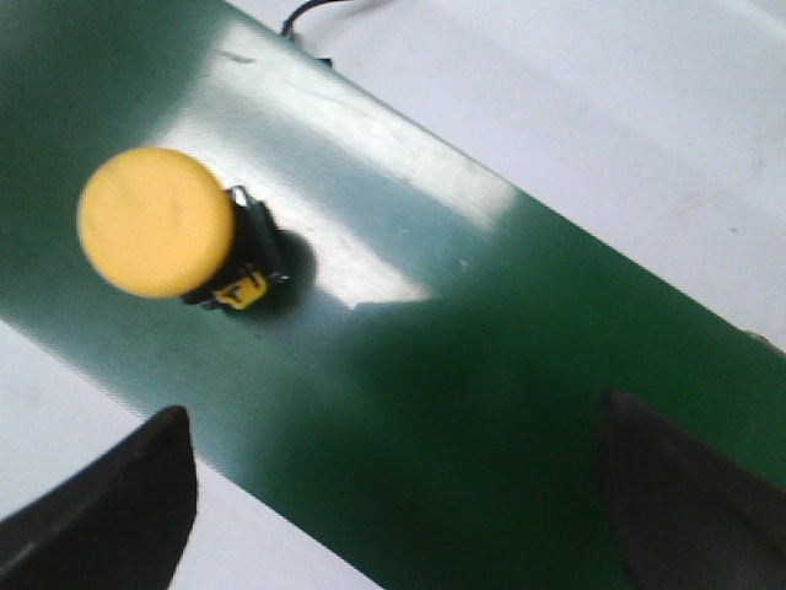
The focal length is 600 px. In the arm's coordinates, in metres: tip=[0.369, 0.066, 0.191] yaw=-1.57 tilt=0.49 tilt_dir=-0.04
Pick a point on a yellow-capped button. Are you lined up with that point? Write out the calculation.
Yellow-capped button: at (154, 215)
Spot straight below the gripper: (397, 405)
Offset right in the image ~ -0.058 m
Offset up in the image ~ 0.051 m
Image right, in the arm's axes = (cos(yaw), sin(yaw)) = (cos(-1.57), sin(-1.57)) = (0.001, -1.000)
Image up, in the arm's axes = (-sin(yaw), cos(yaw)) = (1.000, 0.001)
Move = offset right * image right + offset up * image up = -0.058 * (0.001, -1.000) + 0.051 * (1.000, 0.001) = (0.051, 0.058) m
New position = tip + move = (0.369, 0.066) + (0.051, 0.058) = (0.420, 0.124) m
Length of the move = sqrt(0.051**2 + 0.058**2) = 0.077 m
Lined up (within 0.02 m)? 0.077 >= 0.02, so no
